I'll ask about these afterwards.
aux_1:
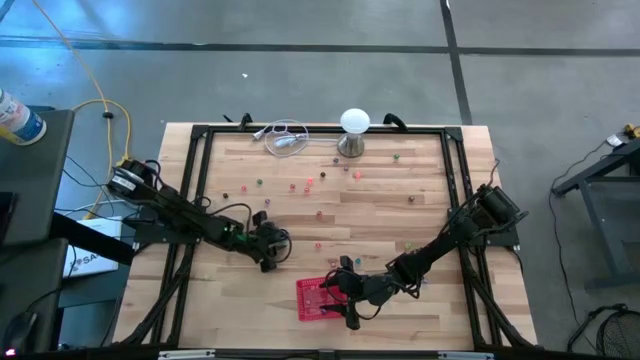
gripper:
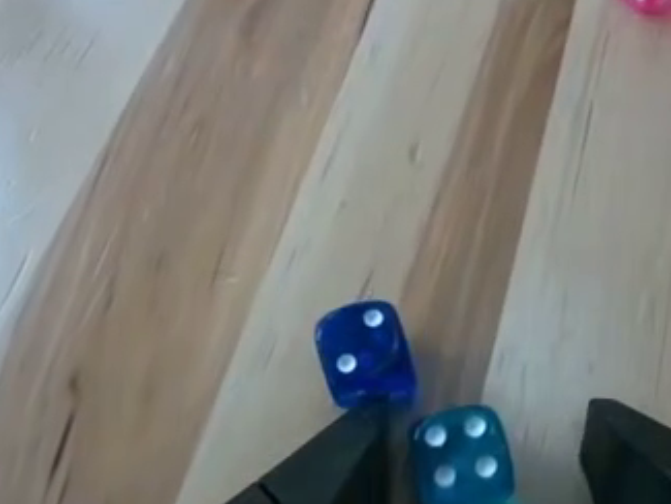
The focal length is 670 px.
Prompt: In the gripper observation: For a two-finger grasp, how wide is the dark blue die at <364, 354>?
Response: 0.013 meters

